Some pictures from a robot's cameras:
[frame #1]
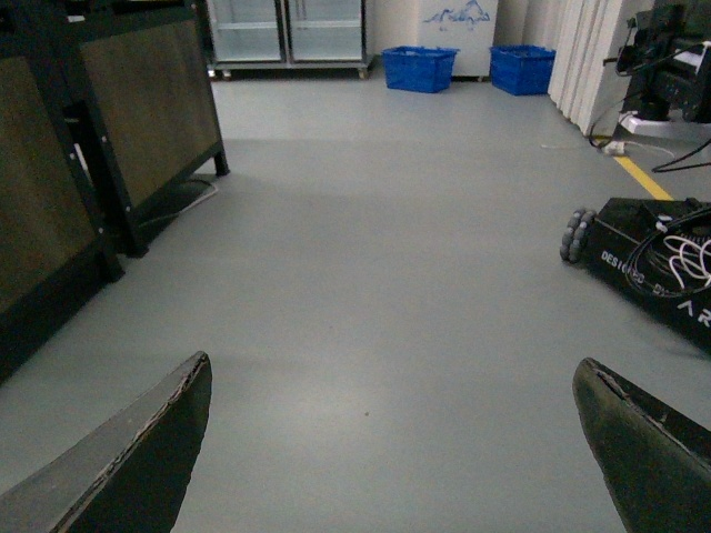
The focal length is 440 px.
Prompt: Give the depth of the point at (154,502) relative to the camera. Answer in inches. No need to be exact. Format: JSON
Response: {"value_in": 3}

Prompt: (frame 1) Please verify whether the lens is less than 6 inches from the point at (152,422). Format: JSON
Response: {"value": true}

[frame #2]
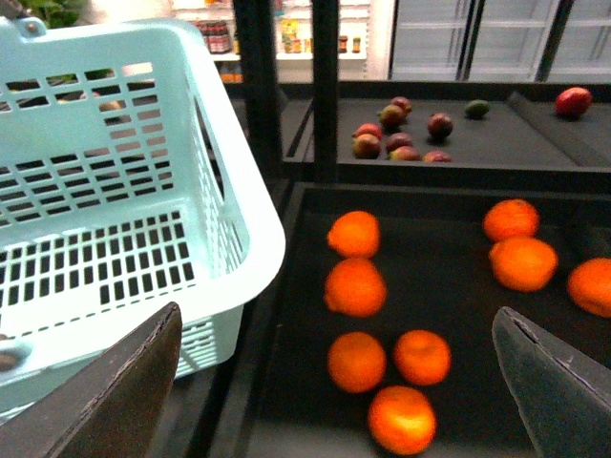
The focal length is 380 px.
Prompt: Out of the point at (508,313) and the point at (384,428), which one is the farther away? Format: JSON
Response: {"value": "point at (384,428)"}

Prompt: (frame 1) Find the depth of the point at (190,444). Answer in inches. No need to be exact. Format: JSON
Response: {"value_in": 3}

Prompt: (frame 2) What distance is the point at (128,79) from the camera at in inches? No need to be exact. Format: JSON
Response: {"value_in": 13}

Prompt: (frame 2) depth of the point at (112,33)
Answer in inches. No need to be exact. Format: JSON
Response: {"value_in": 12}

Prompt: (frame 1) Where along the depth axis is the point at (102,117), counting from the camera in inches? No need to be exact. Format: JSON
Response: {"value_in": 46}

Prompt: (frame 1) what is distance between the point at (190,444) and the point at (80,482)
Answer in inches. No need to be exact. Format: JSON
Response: {"value_in": 1}

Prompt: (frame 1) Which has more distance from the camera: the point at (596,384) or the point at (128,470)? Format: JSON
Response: {"value": "point at (596,384)"}

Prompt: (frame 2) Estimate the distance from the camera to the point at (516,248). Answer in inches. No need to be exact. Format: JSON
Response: {"value_in": 25}

